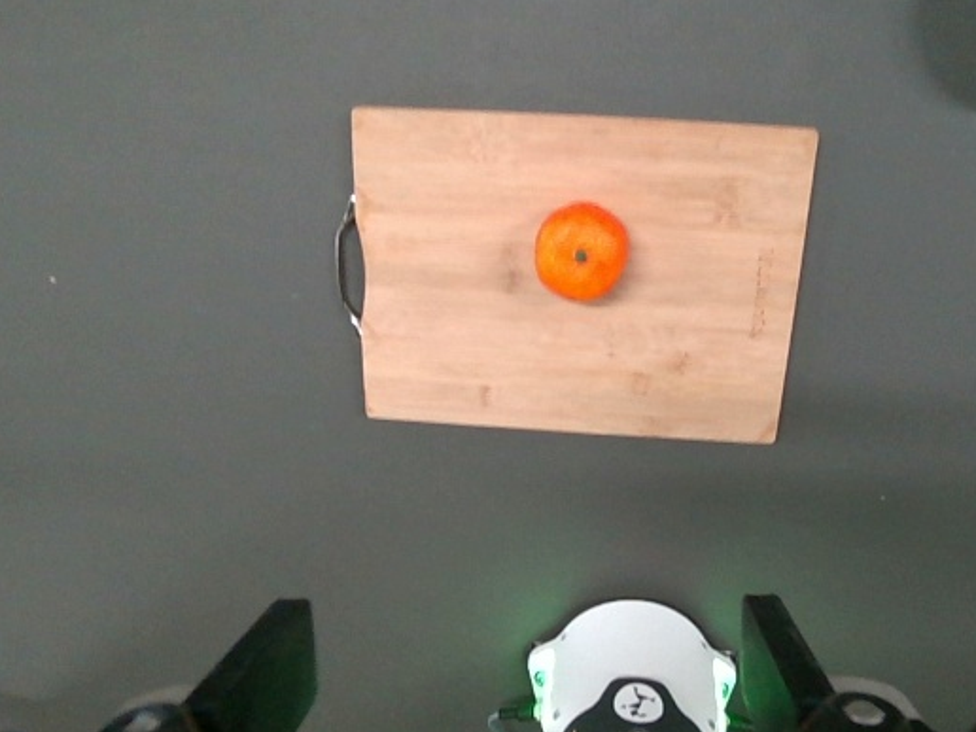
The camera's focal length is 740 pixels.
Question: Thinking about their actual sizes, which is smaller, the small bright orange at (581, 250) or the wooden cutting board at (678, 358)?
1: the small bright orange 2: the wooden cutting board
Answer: 1

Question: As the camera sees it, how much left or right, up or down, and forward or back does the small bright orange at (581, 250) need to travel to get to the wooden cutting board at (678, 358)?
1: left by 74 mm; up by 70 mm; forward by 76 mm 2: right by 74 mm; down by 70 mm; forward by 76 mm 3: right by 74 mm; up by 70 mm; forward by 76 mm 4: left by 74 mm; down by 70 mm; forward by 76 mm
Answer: 2

